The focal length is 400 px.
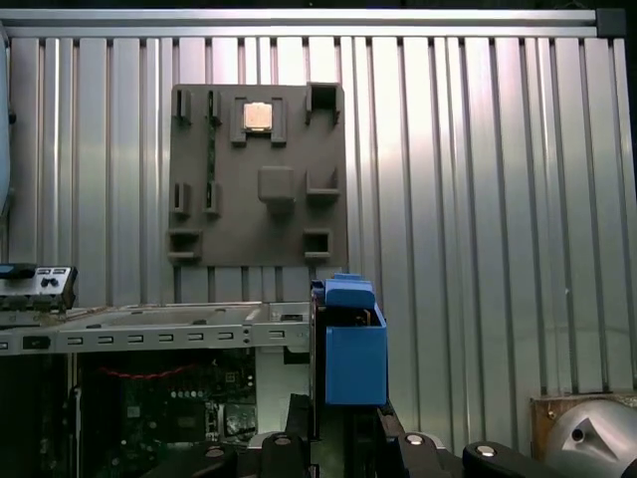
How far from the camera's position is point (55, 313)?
329 millimetres

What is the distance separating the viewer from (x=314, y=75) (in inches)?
18.84

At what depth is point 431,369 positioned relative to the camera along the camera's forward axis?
18.40 inches

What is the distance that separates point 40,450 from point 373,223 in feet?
1.466

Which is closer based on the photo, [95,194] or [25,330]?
[25,330]

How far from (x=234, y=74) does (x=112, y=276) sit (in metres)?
0.279

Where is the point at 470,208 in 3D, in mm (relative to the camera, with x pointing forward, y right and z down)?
(481, 185, -43)

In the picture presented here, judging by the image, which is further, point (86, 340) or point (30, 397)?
point (30, 397)

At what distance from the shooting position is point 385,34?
48.8 cm

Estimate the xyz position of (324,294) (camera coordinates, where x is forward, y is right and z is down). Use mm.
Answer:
(140, 2, 18)

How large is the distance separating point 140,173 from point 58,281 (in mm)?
176

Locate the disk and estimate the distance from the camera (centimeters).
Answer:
(353, 350), 12.5 centimeters

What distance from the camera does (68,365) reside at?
422 millimetres

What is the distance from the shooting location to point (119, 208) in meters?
0.457

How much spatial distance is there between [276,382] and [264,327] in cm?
4.8

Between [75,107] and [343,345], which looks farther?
[75,107]

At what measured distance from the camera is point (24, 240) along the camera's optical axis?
17.71 inches

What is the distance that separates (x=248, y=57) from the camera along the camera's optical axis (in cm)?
47.5
